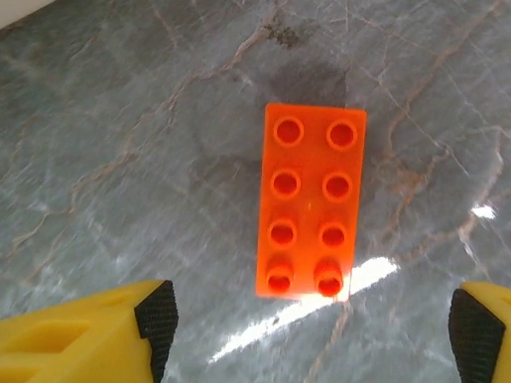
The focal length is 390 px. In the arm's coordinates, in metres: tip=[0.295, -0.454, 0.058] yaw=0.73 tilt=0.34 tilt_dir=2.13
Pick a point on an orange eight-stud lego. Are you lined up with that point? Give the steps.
Orange eight-stud lego: at (311, 201)
Spot straight below the gripper: (307, 250)
Offset right in the picture ≈ 0.001 m
Offset up in the picture ≈ 0.016 m
Picture right, in the arm's axes = (cos(yaw), sin(yaw)) = (cos(0.73), sin(0.73)) = (0.745, 0.667)
Picture up, in the arm's axes = (-sin(yaw), cos(yaw)) = (-0.667, 0.745)
Move = offset right × picture right + offset up × picture up = 0.001 × (0.745, 0.667) + 0.016 × (-0.667, 0.745) = (-0.010, 0.013) m
New position = tip + move = (0.295, -0.454) + (-0.010, 0.013) = (0.285, -0.441) m
Length of the move = √((-0.010)² + 0.013²) = 0.016 m
Lined up (within 0.02 m)? 0.016 < 0.02, so yes
